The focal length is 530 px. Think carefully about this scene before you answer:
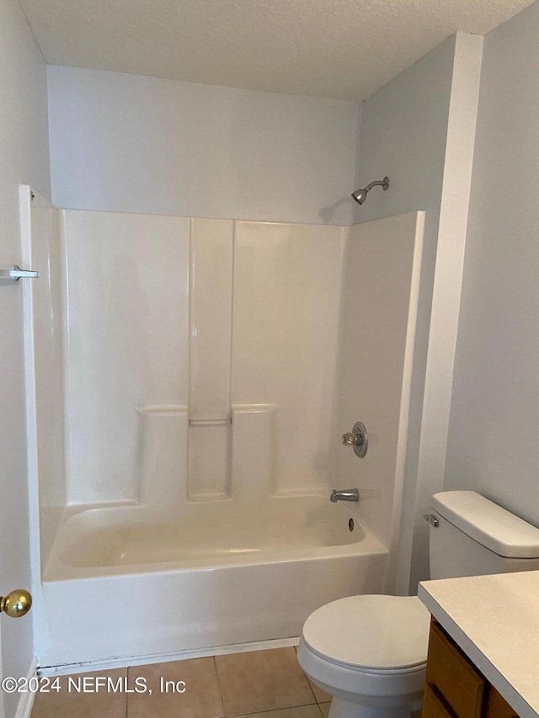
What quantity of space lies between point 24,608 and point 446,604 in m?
0.84

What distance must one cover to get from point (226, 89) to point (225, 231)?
623mm

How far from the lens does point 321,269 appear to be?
2.65 m

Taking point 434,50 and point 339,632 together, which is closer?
point 339,632

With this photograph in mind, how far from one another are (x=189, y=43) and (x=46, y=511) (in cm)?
185

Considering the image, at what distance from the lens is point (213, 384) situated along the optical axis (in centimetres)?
261

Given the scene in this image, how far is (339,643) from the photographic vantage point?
1.51m

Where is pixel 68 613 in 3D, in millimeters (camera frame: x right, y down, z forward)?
(-743, 941, 1954)

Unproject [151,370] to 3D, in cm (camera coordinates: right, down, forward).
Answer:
(-57, 6, 253)

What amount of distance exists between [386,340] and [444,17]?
114 cm

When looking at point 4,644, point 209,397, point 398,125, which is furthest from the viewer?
point 209,397

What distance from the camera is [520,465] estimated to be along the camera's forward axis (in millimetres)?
1595

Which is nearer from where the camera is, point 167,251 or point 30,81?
point 30,81

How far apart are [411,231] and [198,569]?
1.52 meters

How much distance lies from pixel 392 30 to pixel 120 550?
94.4 inches

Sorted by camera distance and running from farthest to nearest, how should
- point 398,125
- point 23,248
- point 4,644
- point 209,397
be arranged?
point 209,397 > point 398,125 > point 23,248 > point 4,644

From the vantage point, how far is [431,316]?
191 cm

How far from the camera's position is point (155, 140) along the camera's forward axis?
2.36 metres

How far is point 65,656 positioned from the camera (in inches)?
77.6

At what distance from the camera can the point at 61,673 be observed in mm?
1947

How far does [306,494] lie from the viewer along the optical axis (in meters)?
2.76

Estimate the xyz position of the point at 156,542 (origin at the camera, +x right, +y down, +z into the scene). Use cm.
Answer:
(-55, 89, 256)

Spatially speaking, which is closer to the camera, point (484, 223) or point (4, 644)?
point (4, 644)
